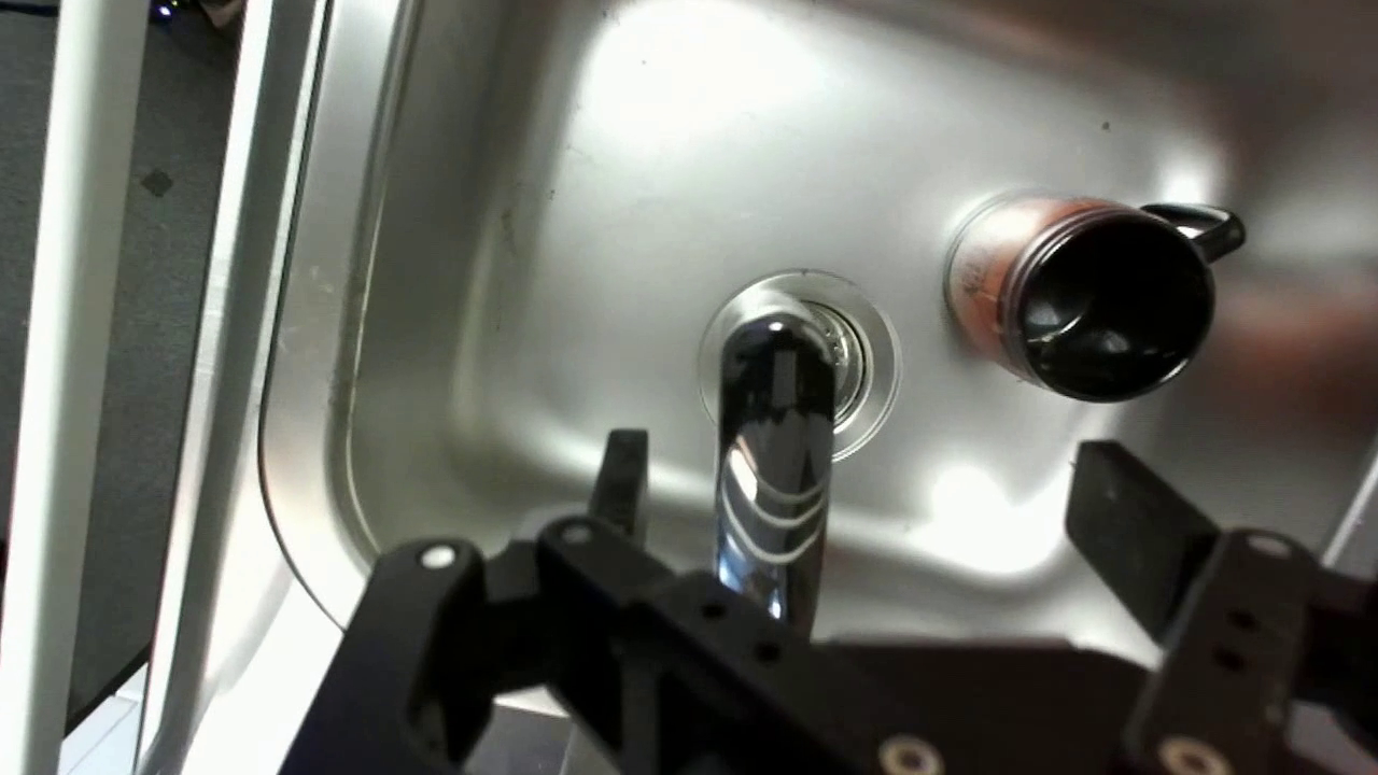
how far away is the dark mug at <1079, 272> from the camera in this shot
~16.6 in
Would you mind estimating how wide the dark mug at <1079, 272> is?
~4.9 in
